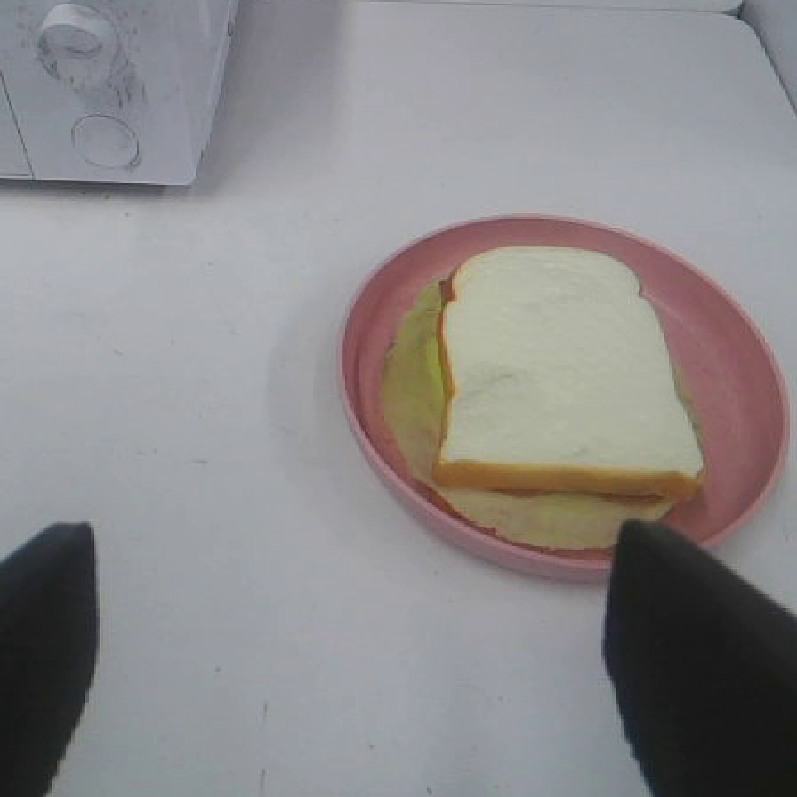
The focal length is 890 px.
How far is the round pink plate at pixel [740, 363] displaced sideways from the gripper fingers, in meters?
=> right 0.198m
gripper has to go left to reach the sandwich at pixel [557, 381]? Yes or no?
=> no
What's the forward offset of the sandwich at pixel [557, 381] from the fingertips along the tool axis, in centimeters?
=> 25.9cm
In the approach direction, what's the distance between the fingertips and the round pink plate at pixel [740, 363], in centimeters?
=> 30.9cm
